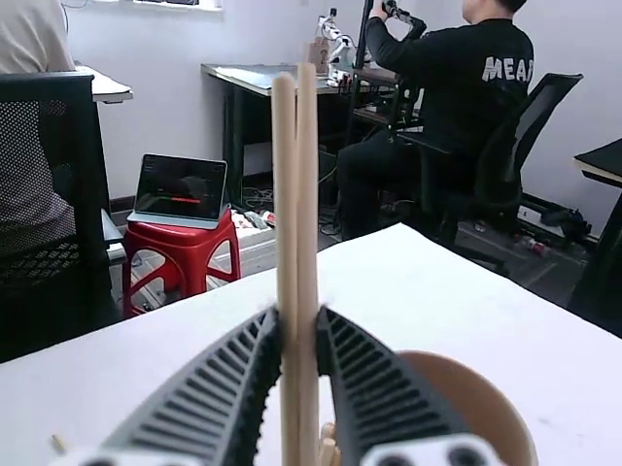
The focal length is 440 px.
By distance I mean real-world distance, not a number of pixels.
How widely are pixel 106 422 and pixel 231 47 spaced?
199.7 cm

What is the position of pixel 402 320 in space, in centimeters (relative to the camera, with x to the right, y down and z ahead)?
(11.3, 10.5, 50.4)

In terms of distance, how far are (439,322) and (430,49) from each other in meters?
1.052

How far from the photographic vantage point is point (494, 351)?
1.575ft

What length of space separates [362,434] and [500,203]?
4.914ft

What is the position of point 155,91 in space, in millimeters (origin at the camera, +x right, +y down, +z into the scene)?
(-645, -600, 1938)

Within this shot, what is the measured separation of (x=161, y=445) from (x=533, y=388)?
45.7 centimetres

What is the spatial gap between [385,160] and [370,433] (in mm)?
1519

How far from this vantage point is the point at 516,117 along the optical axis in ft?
4.290

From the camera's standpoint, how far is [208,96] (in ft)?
6.914

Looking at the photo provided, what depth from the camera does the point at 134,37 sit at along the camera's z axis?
1794 mm

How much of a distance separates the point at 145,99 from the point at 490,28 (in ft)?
4.547

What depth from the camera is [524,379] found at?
1.485 ft

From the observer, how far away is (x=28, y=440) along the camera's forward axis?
0.338m

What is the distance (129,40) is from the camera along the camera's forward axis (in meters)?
1.784

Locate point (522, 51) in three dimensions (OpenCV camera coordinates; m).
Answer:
(0.635, -0.514, 1.286)

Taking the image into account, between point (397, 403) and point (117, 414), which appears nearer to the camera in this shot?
point (397, 403)

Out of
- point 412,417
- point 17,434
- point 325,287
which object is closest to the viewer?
point 412,417

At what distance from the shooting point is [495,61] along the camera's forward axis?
1272 mm

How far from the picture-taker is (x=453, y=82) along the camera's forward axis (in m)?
1.333

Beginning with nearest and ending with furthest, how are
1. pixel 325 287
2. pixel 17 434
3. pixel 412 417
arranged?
pixel 412 417 < pixel 17 434 < pixel 325 287

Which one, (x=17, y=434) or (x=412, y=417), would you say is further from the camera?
(x=17, y=434)
